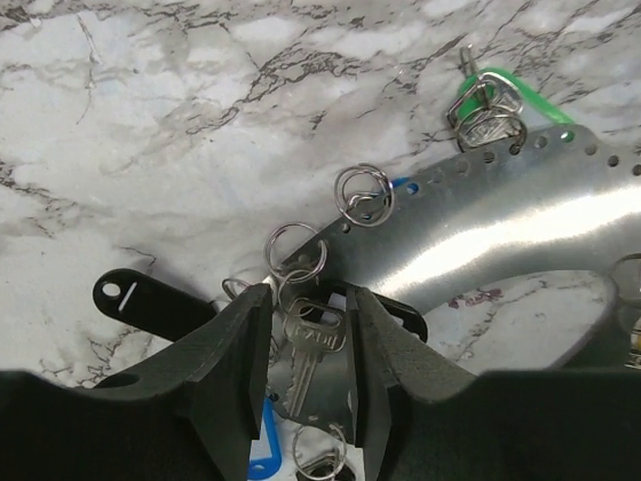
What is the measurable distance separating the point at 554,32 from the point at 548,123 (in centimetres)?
3.1

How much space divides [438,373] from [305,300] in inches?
3.92

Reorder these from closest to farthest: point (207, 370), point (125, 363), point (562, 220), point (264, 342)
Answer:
point (207, 370) → point (264, 342) → point (562, 220) → point (125, 363)

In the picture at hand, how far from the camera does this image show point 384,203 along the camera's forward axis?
0.167 metres

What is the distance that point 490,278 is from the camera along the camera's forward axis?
17.4 centimetres

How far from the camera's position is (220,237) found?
175 millimetres

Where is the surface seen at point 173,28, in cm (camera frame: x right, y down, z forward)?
(-5.2, -7.5, 15.8)

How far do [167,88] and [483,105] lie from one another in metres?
0.114

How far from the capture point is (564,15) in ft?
0.497

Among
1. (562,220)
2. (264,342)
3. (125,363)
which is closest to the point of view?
(264,342)

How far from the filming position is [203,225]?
0.174 metres

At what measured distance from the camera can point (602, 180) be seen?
163 mm

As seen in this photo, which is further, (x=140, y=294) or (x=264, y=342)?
(x=140, y=294)

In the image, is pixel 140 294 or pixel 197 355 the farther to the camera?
pixel 140 294

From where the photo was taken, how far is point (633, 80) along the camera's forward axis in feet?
0.510

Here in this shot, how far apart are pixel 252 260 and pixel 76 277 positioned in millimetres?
73

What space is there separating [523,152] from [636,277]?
0.069 metres

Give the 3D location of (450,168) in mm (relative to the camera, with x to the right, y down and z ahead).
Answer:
(48, -26, 163)

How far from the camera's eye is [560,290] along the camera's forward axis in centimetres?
17.4

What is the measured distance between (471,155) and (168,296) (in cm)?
12.5

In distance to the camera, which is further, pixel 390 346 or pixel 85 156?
pixel 85 156

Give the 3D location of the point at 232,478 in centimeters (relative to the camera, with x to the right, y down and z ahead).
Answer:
(-2.0, 5.3, 10.0)

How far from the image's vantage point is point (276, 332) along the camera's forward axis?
0.588 feet
